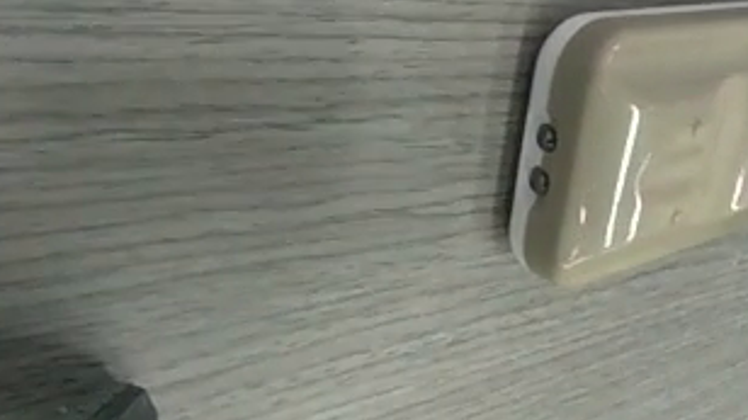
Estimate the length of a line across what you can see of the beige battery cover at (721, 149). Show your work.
Physical size ≈ 4.6 cm
Opposite edges: (711, 4), (728, 234)
Apparent size = sqrt((728 - 711)^2 + (234 - 4)^2) = 231 px
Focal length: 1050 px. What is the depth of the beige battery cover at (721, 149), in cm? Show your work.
Depth = focal length * physical size / apparent size = 1050 * 4.6 / 231 = 20.9 cm
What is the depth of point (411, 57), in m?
0.163
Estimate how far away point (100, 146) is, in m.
0.132
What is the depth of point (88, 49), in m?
0.125
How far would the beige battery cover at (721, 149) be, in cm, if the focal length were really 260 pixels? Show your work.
Depth = focal length * physical size / apparent size = 260 * 4.6 / 231 = 5.2 cm
